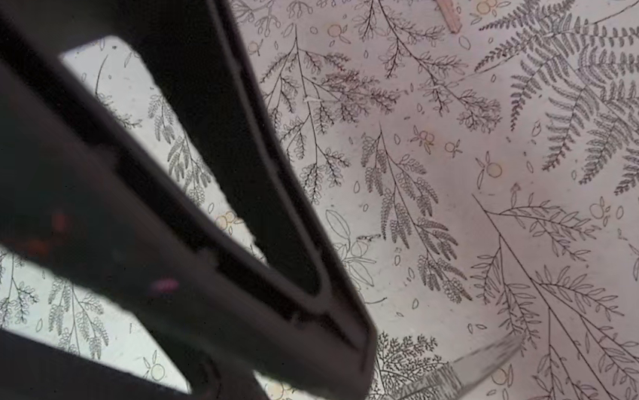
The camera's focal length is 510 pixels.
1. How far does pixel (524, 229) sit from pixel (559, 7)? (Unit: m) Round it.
about 0.14 m
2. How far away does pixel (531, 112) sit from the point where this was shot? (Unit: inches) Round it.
about 12 in
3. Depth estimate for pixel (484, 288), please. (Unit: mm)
about 268 mm
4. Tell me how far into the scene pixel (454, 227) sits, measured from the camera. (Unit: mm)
about 283 mm
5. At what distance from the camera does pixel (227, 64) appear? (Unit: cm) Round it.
about 8 cm
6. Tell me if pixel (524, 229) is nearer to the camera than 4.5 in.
no
